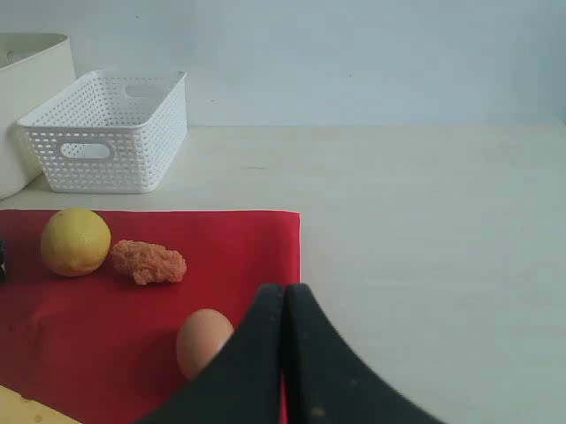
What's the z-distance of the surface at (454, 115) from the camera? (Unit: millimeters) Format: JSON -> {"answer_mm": 673}
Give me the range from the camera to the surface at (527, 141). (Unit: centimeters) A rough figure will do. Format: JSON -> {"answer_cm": 63}
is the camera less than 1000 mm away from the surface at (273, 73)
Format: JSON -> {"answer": true}
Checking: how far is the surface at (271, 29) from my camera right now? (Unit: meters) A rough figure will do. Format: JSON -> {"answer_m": 0.61}
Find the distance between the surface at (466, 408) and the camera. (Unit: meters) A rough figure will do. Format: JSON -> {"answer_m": 0.29}
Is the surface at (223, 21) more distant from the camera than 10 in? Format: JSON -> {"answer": true}
